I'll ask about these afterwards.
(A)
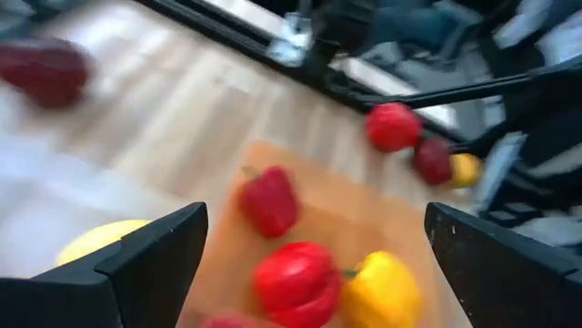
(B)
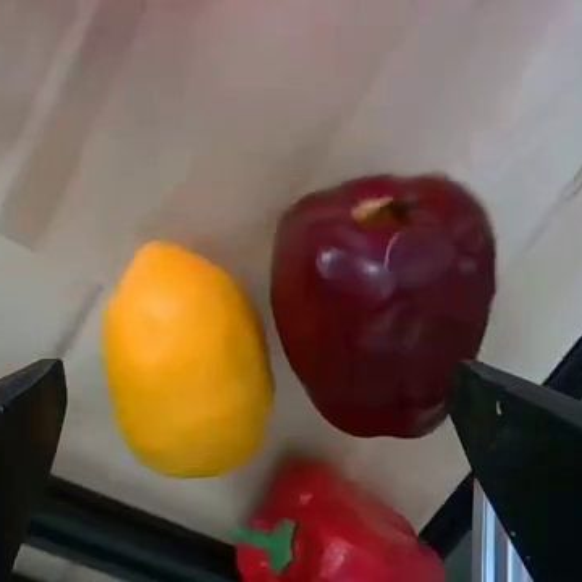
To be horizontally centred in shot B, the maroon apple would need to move left.
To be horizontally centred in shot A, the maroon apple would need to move left.
